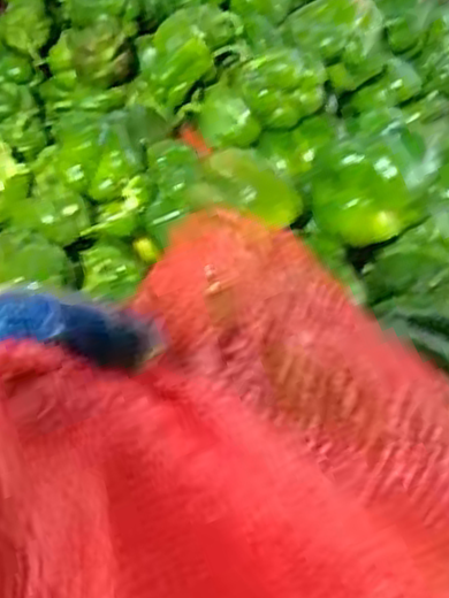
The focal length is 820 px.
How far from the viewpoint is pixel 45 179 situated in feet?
2.599

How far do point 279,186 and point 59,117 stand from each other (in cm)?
37.2

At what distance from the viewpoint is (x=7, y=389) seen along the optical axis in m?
0.319

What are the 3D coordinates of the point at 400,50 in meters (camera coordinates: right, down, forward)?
(0.195, -0.278, 0.915)

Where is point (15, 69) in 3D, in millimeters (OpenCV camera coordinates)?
(-250, -274, 945)

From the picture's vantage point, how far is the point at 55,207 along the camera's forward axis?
74.1cm

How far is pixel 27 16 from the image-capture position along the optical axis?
0.956 metres

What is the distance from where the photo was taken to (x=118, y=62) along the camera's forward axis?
2.862 ft

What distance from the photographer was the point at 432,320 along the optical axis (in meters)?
0.577

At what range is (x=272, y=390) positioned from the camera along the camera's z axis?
0.404m

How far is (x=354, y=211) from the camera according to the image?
64.6cm

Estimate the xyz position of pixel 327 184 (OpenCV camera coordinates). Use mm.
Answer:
(79, -90, 643)

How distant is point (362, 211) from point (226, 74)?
293 mm

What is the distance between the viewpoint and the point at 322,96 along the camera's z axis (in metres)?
0.822

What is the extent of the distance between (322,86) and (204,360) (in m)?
0.500
